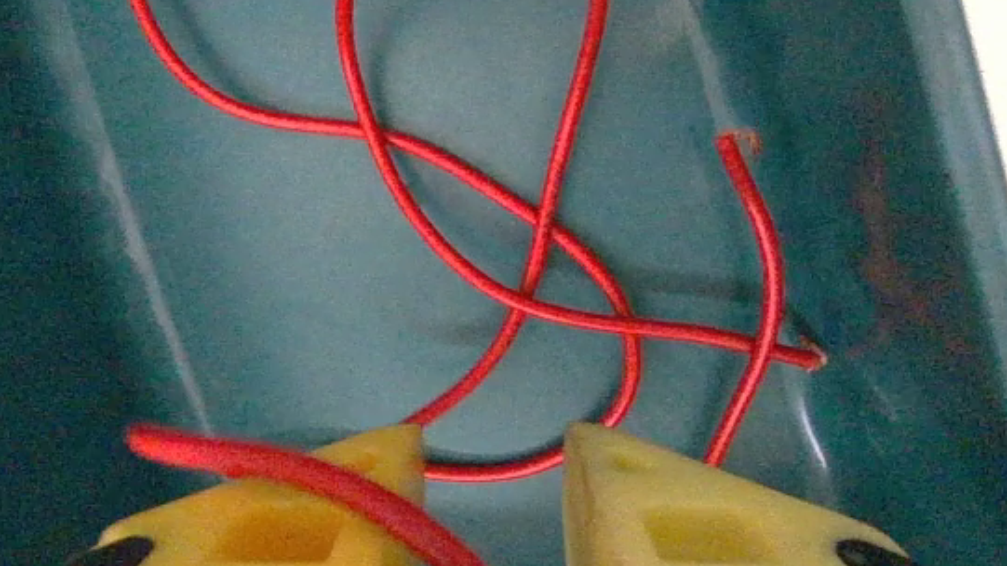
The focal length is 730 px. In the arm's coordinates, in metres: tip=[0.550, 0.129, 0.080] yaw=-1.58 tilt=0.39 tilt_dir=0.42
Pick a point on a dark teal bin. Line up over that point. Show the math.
Dark teal bin: pixel (118, 256)
Spot straight below the gripper: (540, 333)
Gap right in the picture ≈ -0.094 m
Gap up in the picture ≈ 0.012 m
Picture right, in the arm's axes = (cos(yaw), sin(yaw)) = (cos(-1.58), sin(-1.58)) = (-0.009, -1.000)
Picture up, in the arm's axes = (-sin(yaw), cos(yaw)) = (1.000, -0.009)
Move = gap right × picture right + gap up × picture up = -0.094 × (-0.009, -1.000) + 0.012 × (1.000, -0.009) = (0.013, 0.094) m
Goal = tip + move = (0.550, 0.129) + (0.013, 0.094) = (0.563, 0.223) m
Length of the move = √(0.013² + 0.094²) = 0.095 m
Already lined up (within 0.02 m)? 0.095 ≥ 0.02, so no
